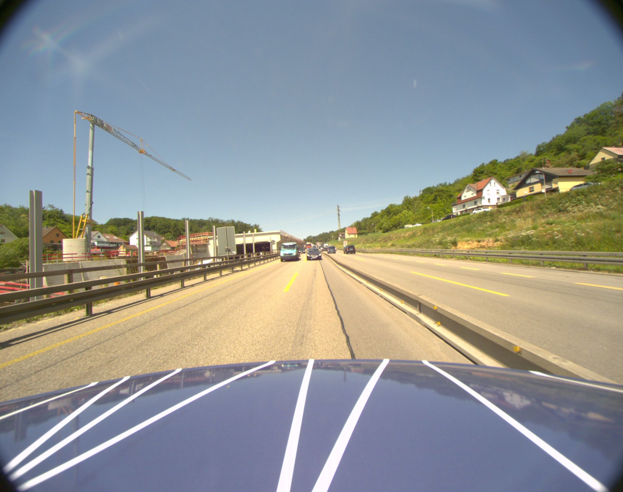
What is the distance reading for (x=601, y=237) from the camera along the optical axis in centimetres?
1343

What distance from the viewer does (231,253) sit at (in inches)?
621

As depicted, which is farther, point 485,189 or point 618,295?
point 485,189

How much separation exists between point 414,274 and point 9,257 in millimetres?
67744

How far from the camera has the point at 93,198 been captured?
42690 mm

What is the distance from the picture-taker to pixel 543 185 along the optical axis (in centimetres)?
5405

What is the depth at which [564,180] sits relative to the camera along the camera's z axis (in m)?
51.1

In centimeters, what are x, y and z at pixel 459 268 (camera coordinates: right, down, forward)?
(934, 146, 1395)

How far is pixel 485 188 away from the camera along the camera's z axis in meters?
70.1

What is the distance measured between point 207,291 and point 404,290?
25.5 ft

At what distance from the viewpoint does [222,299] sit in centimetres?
751

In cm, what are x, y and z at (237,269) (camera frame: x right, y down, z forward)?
(-623, 202, 1854)

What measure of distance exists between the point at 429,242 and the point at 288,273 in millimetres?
26454

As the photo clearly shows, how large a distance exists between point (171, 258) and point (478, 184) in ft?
307

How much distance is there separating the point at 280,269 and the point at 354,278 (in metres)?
8.63

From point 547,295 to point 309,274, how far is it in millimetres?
9916

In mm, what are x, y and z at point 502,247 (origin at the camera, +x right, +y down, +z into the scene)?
(17299, 167, 19947)

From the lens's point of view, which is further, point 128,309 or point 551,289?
point 551,289

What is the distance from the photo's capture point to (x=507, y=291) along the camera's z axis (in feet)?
24.1

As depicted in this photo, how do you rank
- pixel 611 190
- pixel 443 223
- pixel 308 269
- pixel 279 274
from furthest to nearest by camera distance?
pixel 443 223
pixel 611 190
pixel 308 269
pixel 279 274

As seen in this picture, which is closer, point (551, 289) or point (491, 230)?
point (551, 289)

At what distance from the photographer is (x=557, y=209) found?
28440 mm

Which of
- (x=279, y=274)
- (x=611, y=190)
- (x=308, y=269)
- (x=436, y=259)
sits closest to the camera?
(x=279, y=274)
